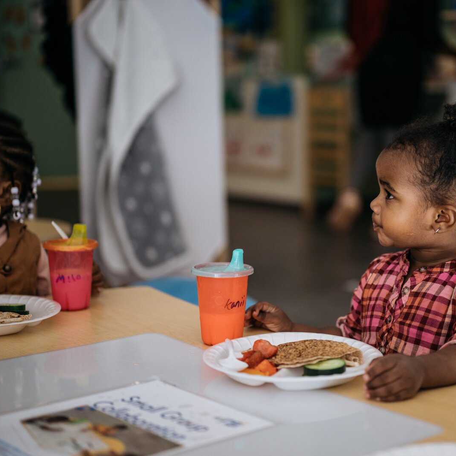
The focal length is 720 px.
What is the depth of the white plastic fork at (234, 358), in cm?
96.1
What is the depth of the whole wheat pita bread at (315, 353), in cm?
95.4
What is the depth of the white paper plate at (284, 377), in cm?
93.5
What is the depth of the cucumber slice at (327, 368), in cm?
89.9
